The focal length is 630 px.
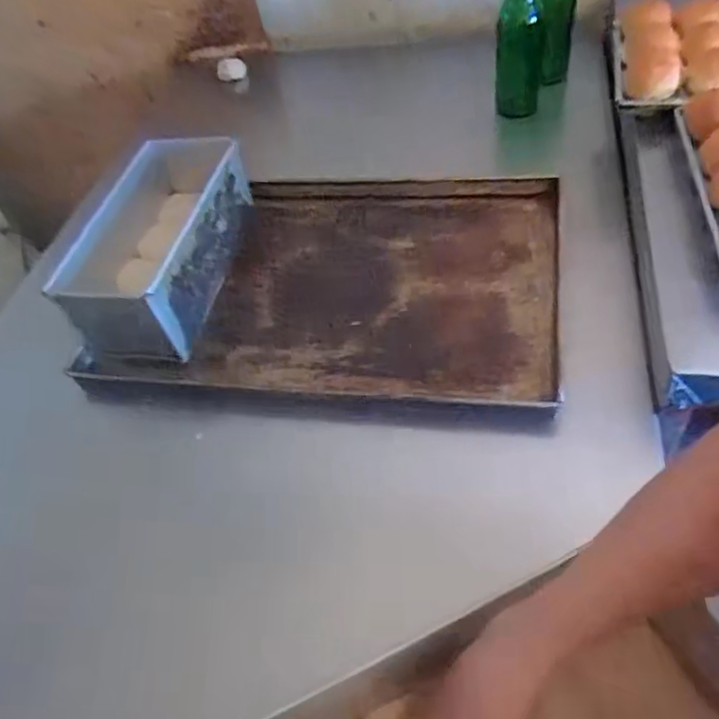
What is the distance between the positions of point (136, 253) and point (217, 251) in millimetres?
119

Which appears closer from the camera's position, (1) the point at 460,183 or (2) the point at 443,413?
(2) the point at 443,413

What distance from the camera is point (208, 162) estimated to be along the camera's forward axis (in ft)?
3.084

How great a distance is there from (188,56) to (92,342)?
0.803 meters

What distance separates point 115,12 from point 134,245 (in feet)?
2.364

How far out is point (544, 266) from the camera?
83.3cm

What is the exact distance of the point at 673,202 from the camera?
82.0cm

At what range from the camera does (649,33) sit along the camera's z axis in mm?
907

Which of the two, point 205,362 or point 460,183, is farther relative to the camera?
point 460,183

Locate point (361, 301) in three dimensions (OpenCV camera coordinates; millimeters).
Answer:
(3, -76, 828)

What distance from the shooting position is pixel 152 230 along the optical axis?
0.926 m

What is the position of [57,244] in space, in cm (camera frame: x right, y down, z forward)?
(-66.1, -25.1, 139.9)

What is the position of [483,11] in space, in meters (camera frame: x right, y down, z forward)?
(0.259, -0.725, 1.318)

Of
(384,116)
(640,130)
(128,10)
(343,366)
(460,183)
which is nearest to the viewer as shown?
(343,366)

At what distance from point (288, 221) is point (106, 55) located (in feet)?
2.433

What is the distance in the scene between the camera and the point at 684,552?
37.2 cm

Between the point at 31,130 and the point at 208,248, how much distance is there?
0.898 metres

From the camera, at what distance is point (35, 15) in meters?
1.303

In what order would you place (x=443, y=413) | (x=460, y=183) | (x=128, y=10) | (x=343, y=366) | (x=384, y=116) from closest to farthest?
(x=443, y=413) < (x=343, y=366) < (x=460, y=183) < (x=128, y=10) < (x=384, y=116)

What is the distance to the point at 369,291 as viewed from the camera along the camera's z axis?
0.838 m

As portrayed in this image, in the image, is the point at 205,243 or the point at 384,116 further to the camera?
the point at 384,116

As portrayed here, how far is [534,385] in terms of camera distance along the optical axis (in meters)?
0.707

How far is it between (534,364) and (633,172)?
0.370m
